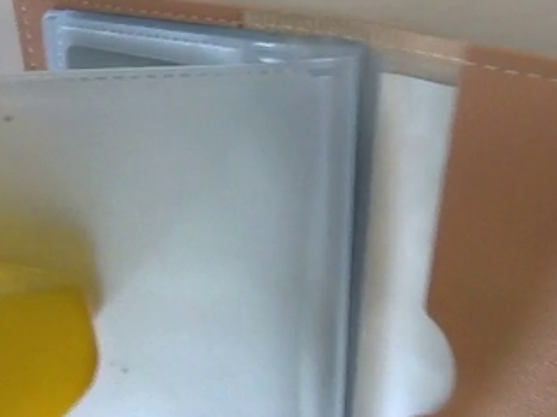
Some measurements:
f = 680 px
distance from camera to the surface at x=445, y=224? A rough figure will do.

Approx. 10 cm.

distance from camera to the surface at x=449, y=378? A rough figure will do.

Approx. 11 cm.

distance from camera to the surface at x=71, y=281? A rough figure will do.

Approx. 10 cm.

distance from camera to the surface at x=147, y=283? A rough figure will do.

Approx. 11 cm.

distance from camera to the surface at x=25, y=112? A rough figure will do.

Approx. 10 cm.

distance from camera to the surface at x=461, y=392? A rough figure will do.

Approx. 11 cm.

